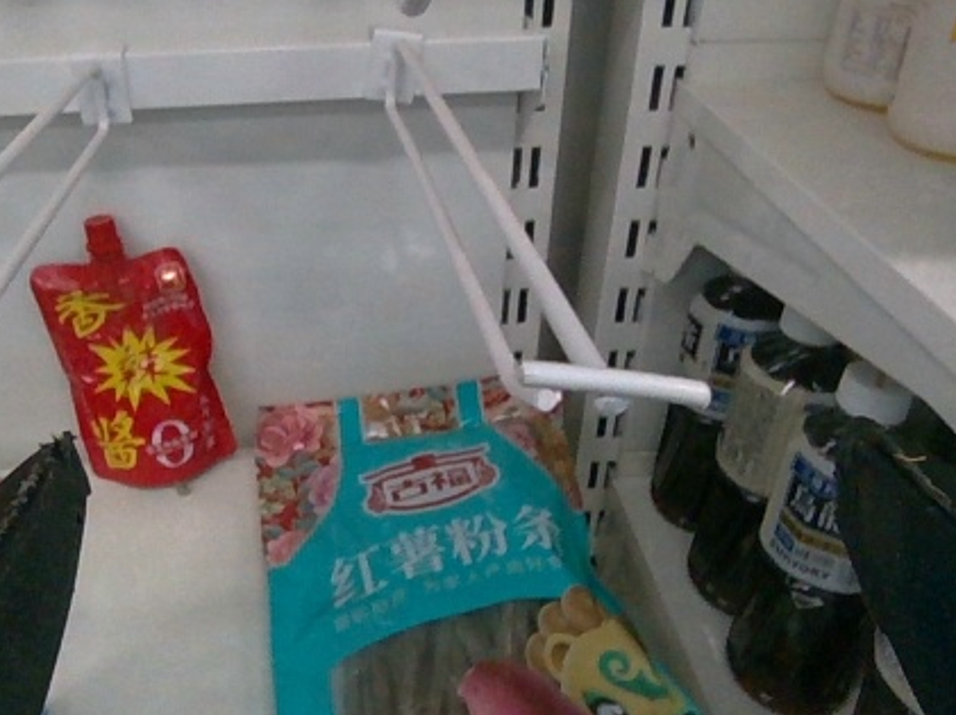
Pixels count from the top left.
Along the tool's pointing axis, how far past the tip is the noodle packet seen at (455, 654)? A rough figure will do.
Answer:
0.19 meters
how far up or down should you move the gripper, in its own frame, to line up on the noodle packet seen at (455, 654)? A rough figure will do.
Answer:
down 0.29 meters
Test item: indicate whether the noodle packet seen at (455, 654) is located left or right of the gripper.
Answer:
right
